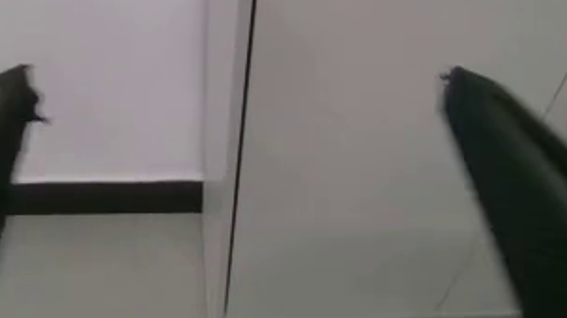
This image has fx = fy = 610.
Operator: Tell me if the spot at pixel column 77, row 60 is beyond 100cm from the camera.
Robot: No.
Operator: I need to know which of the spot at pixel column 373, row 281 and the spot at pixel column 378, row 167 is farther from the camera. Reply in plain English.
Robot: Of the pair the spot at pixel column 373, row 281 and the spot at pixel column 378, row 167, the one farther out is the spot at pixel column 373, row 281.
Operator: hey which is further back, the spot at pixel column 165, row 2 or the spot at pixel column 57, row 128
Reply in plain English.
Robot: Depth comparison of the spot at pixel column 165, row 2 and the spot at pixel column 57, row 128: the farther is the spot at pixel column 57, row 128.
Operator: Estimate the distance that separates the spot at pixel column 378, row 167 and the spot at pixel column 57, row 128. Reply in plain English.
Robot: The real-world distance between the spot at pixel column 378, row 167 and the spot at pixel column 57, row 128 is approximately 40.1cm.
